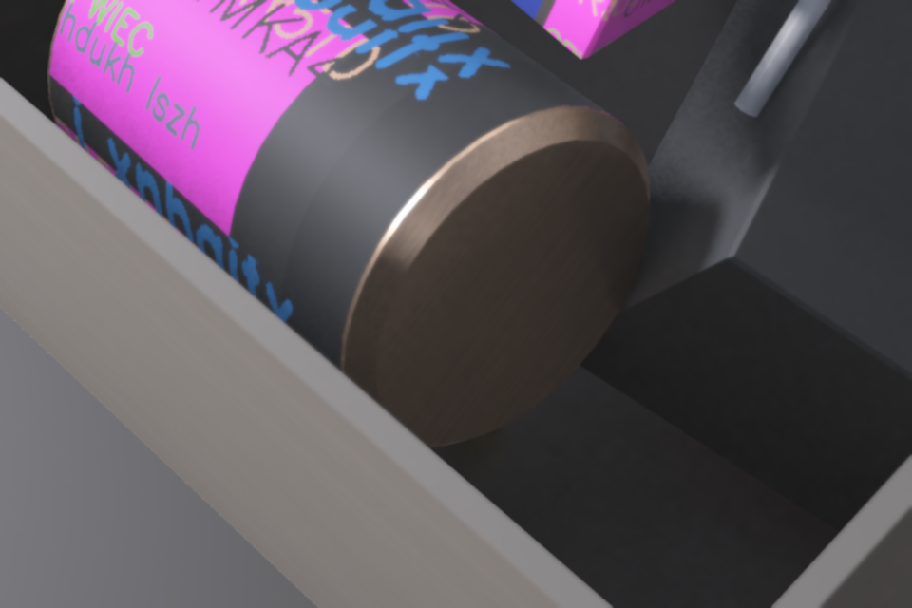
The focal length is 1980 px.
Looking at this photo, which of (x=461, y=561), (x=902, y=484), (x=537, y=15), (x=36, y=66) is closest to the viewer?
(x=902, y=484)

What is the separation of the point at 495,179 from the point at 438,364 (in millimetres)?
39

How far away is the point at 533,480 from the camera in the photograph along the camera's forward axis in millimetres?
502

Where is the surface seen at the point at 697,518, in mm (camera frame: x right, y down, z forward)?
(60, 53, 491)

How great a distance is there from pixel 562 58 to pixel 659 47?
0.027 m

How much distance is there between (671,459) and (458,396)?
0.460 ft

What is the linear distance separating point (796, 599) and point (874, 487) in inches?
6.22

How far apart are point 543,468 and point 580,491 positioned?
0.037ft

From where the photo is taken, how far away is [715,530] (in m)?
0.489

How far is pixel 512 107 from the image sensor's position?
1.141ft

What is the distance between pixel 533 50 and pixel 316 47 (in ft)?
0.678

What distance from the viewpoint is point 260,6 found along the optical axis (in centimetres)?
37.3

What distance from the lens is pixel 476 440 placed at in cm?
50.9

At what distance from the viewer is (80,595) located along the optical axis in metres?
0.508

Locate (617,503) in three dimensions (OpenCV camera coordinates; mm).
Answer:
(41, 50, 496)

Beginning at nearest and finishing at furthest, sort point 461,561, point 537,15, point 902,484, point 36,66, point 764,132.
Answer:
point 902,484, point 461,561, point 537,15, point 764,132, point 36,66

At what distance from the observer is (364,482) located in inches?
11.92

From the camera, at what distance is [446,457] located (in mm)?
508

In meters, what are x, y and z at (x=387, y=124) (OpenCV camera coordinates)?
(-0.012, -0.031, 0.348)

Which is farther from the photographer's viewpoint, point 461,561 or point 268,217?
point 268,217

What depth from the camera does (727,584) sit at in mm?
482

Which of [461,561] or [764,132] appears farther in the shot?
[764,132]
